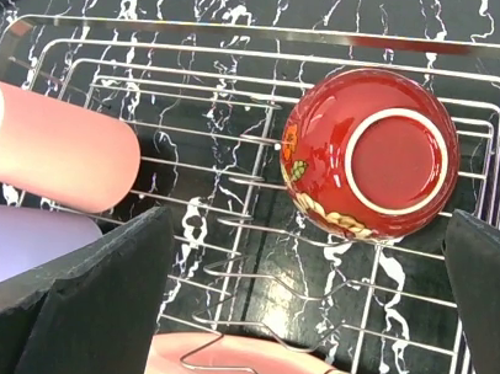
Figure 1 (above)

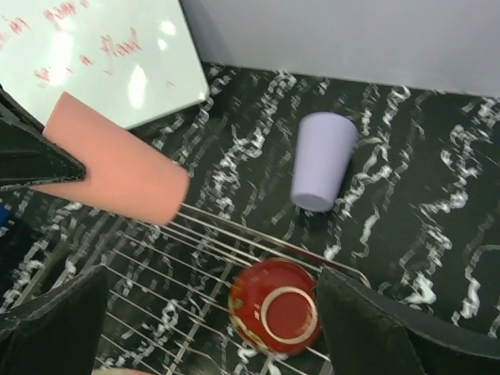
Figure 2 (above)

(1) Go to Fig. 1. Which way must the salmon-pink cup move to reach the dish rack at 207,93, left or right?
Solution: right
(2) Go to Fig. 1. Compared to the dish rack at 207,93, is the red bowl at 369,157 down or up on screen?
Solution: down
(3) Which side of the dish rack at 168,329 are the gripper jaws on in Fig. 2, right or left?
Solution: right
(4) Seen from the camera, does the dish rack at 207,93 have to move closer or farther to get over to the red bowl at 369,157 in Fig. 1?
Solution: closer
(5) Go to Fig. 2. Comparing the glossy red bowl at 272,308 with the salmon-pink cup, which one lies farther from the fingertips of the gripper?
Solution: glossy red bowl
